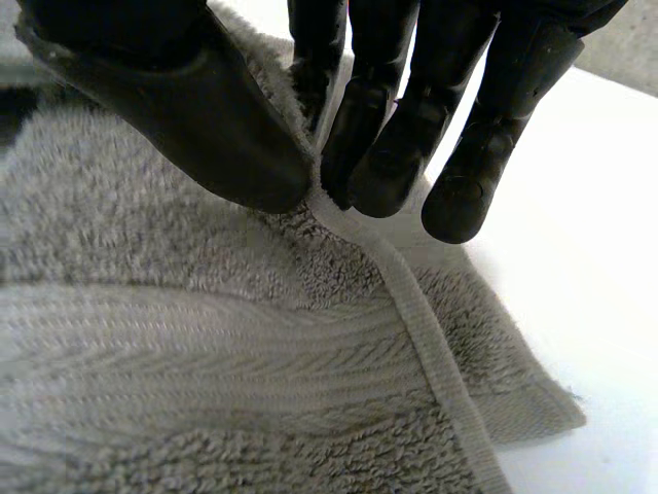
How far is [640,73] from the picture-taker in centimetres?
45.8

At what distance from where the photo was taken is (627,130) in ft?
1.213

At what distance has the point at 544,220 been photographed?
0.273 metres

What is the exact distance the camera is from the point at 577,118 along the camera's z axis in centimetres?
37.2

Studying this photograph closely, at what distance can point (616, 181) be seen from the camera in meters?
0.310

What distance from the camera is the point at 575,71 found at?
0.472 m

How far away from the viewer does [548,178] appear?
300mm

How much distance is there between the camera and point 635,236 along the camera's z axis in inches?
10.84

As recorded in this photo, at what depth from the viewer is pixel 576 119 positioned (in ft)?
1.211
